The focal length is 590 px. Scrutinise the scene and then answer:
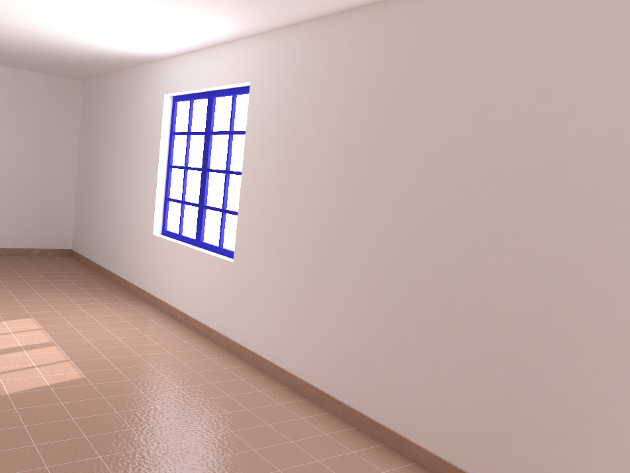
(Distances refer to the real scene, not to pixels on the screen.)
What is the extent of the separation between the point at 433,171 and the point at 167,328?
3078mm

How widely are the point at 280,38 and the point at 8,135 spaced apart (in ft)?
17.2

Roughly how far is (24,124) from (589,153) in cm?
759

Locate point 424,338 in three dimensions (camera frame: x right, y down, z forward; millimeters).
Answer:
(577, 535, 3083)

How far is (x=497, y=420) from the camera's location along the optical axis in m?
2.71

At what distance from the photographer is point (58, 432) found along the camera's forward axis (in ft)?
9.89

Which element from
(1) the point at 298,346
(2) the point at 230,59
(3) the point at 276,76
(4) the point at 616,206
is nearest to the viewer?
(4) the point at 616,206

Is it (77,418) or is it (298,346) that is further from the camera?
(298,346)

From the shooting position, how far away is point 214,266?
16.3ft

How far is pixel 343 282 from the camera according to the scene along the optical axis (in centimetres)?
363

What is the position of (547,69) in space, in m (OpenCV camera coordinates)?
(1.02, -0.73, 2.57)

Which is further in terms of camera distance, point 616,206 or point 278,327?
point 278,327

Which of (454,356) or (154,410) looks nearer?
(454,356)

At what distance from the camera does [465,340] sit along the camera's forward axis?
2871mm

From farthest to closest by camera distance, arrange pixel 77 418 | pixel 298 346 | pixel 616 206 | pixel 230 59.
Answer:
pixel 230 59, pixel 298 346, pixel 77 418, pixel 616 206

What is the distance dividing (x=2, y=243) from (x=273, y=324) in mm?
5458

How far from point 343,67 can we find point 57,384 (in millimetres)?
2659

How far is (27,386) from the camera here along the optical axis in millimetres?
3563

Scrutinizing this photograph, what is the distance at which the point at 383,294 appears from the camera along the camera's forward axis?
3.34 metres

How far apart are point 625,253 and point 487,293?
26.4 inches

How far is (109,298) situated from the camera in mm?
6113

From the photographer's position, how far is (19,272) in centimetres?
694

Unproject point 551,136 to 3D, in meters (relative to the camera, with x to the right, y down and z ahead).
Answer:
(1.03, -0.43, 2.54)
